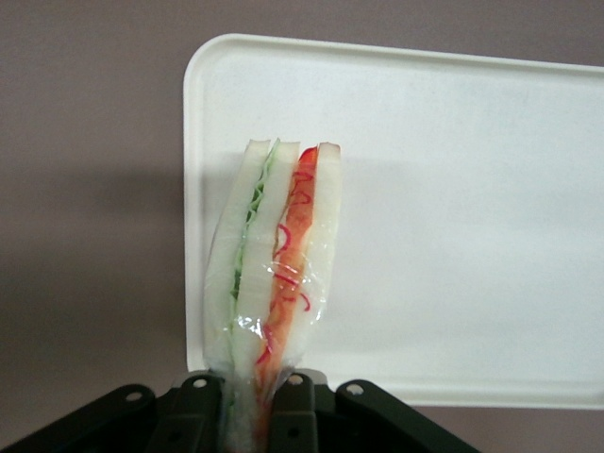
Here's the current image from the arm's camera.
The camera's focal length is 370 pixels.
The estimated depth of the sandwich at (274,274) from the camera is 132 millimeters.
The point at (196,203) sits 265 millimeters from the camera.
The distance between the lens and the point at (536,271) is 291 millimeters.
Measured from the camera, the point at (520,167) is 269 millimeters away.
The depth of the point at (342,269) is 283 millimeters.
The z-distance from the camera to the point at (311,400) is 108 millimeters.
